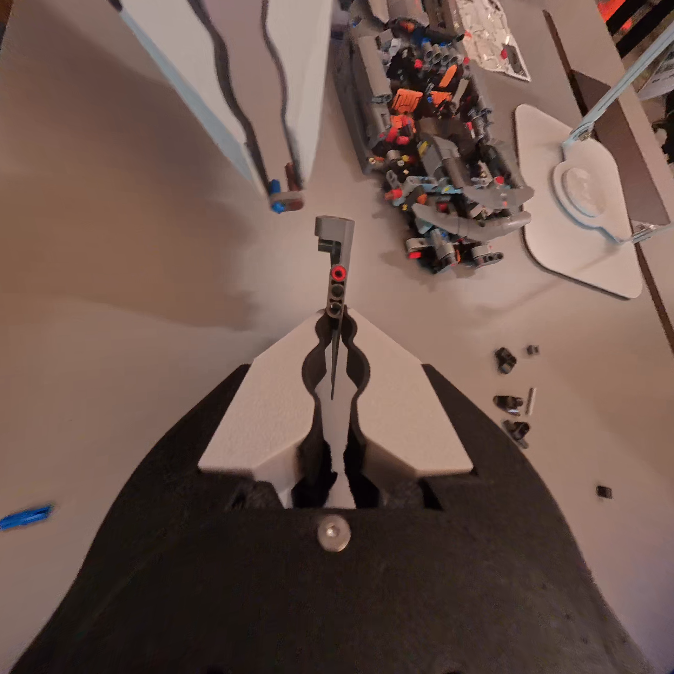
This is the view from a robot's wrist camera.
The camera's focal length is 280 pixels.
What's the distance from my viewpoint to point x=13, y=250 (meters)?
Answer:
0.147 m
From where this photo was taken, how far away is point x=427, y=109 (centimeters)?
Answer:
23.4 cm
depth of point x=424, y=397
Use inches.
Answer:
3.2 in
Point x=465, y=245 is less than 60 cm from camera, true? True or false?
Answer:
true
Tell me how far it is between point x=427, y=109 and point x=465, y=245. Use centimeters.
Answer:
11.6 cm
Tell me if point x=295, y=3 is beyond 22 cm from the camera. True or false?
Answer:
false
